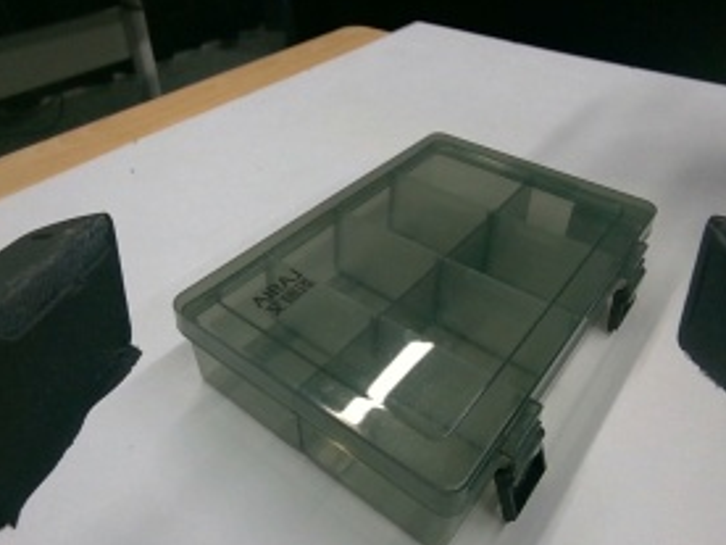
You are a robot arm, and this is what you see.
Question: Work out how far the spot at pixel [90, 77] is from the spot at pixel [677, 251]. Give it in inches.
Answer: 70.8in

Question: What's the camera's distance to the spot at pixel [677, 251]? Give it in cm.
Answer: 33.4cm

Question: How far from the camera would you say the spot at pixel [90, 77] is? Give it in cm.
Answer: 170.7cm

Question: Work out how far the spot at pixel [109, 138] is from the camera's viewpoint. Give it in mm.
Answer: 478mm

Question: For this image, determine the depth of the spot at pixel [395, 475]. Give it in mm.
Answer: 180mm

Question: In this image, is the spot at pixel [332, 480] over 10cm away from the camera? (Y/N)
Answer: Y

